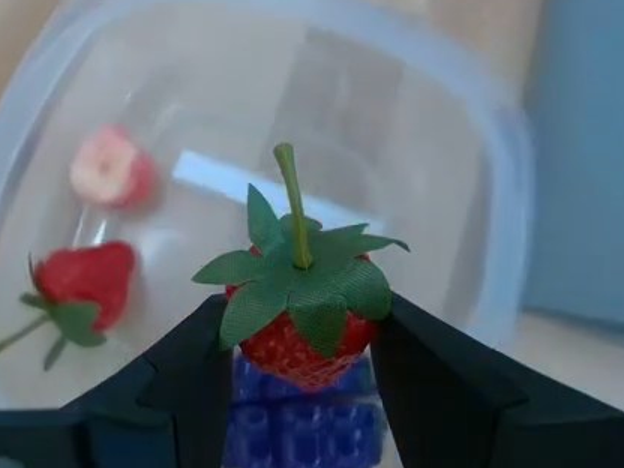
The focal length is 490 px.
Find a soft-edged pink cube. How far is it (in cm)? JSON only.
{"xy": [111, 167], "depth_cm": 17.0}
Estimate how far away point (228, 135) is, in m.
0.198
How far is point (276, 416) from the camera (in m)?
0.139
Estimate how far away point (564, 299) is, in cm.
17.4
